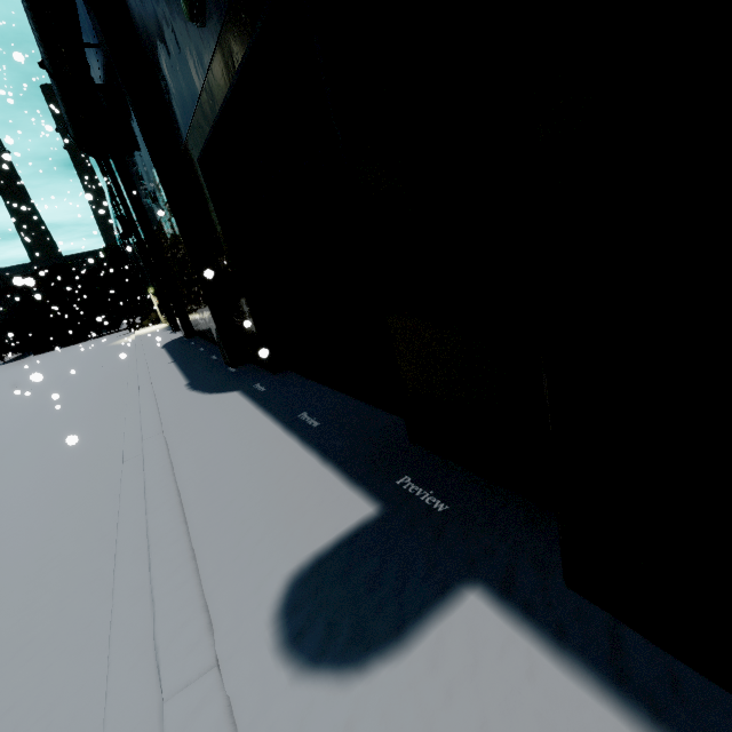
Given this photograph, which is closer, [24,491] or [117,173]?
[24,491]

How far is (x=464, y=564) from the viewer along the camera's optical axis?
8.42ft

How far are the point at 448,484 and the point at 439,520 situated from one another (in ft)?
1.51

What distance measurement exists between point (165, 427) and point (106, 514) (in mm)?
2057

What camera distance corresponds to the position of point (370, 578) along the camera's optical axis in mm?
2654

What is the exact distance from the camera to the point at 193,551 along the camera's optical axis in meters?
3.37

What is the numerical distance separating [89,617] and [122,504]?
178cm

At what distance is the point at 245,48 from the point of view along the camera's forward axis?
402 cm

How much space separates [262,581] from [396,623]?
1.16m

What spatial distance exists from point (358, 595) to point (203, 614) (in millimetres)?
1169

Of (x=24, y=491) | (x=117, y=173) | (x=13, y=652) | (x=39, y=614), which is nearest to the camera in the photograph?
(x=13, y=652)

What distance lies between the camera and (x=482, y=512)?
2.96m

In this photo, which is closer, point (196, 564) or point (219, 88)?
point (196, 564)

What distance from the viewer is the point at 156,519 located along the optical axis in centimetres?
394

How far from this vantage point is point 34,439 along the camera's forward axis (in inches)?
357

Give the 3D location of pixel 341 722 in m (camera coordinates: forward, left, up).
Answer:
(1.88, 0.13, -1.83)

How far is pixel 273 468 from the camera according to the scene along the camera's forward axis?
4.42 meters

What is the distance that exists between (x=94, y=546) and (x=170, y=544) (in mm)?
1634

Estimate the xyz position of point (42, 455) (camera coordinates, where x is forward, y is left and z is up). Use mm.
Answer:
(7793, 6880, -1912)

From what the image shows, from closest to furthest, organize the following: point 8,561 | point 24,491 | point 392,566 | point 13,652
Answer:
1. point 392,566
2. point 13,652
3. point 8,561
4. point 24,491

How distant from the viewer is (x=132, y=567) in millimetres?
3666

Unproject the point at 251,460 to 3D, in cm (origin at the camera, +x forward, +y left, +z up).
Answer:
(473, 149, -122)

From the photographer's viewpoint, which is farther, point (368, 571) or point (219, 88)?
point (219, 88)
